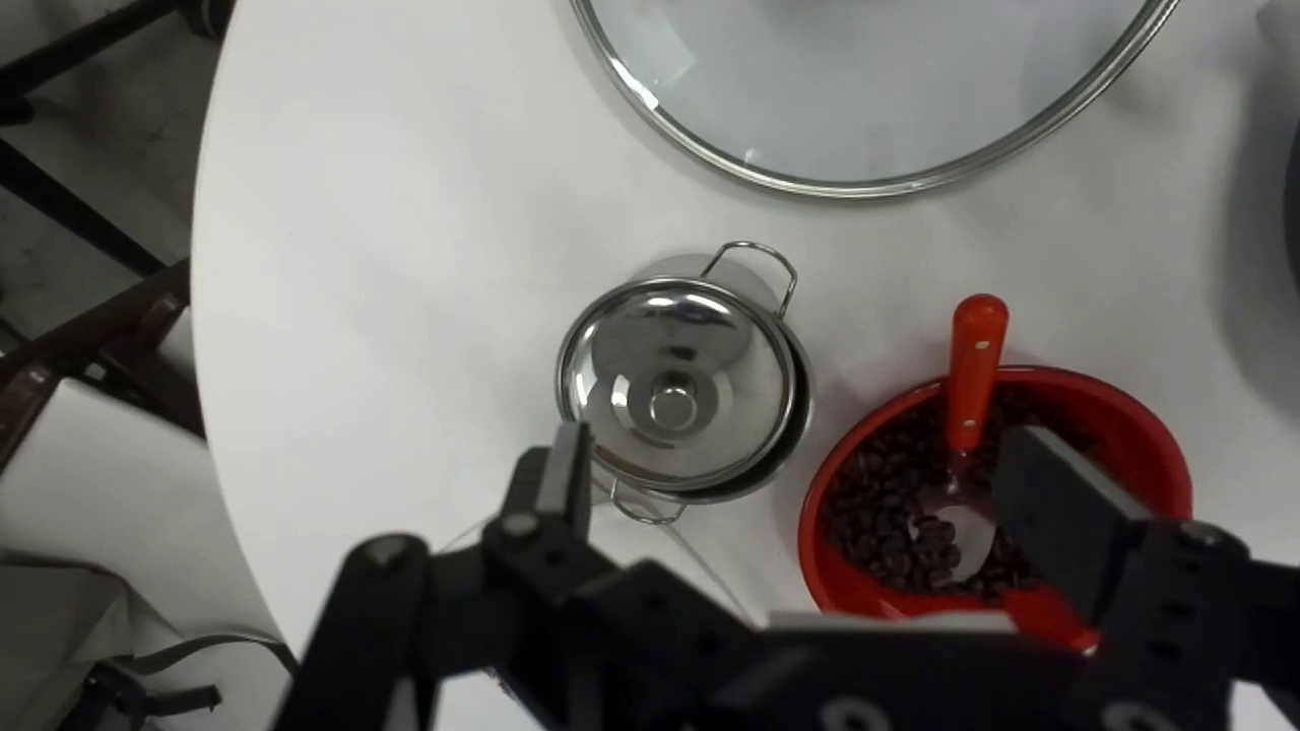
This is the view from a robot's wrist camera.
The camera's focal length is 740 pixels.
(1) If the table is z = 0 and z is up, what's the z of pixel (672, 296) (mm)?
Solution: Measured up from the table, pixel (672, 296) is at 65 mm.
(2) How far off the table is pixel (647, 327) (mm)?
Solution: Relative to the table, the height of pixel (647, 327) is 67 mm.
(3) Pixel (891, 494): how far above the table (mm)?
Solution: Relative to the table, the height of pixel (891, 494) is 24 mm.
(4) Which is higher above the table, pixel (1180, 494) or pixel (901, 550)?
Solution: The one that's higher is pixel (1180, 494).
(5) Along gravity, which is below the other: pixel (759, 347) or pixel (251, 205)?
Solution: Of pixel (759, 347) and pixel (251, 205), pixel (251, 205) is lower.
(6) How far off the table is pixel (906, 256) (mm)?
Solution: Measured up from the table, pixel (906, 256) is at 0 mm.
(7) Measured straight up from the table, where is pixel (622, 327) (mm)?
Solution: Pixel (622, 327) is 67 mm above the table.
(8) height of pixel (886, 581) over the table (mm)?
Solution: Measured up from the table, pixel (886, 581) is at 22 mm.
